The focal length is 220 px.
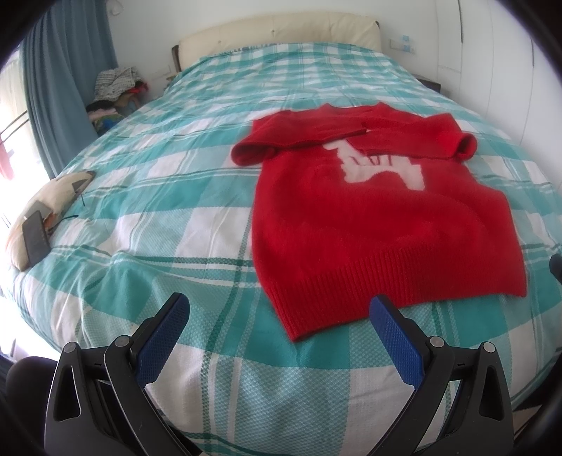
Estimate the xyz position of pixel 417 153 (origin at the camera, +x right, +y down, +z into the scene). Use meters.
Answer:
(0.222, -0.127, 0.278)

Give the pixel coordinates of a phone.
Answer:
(35, 239)

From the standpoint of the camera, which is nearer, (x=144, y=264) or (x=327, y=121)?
(x=144, y=264)

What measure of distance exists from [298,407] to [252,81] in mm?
1159

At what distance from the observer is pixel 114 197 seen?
33.6 centimetres

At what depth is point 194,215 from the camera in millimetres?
256

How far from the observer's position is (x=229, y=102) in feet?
2.04

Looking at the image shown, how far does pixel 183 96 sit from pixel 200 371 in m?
1.33

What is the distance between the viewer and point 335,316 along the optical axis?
0.14 meters

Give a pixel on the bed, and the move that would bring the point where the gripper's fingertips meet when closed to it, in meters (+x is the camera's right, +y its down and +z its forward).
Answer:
(148, 218), offset (-0.186, -0.056, 0.140)

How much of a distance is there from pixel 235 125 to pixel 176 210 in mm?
262

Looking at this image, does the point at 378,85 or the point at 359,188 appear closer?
the point at 359,188

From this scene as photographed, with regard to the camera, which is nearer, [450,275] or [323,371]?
[323,371]

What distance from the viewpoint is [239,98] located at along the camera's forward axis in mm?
658

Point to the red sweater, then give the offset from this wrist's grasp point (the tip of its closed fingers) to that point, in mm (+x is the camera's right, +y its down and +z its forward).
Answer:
[369,225], offset (88, -42, 66)

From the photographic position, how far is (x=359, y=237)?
186mm

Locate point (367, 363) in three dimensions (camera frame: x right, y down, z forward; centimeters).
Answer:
(5.9, 8.7, 11.6)

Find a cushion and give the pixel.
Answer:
(46, 207)

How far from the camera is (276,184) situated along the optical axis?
258mm

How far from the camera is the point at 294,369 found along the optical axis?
12.0 centimetres

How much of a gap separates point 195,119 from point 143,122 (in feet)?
1.26
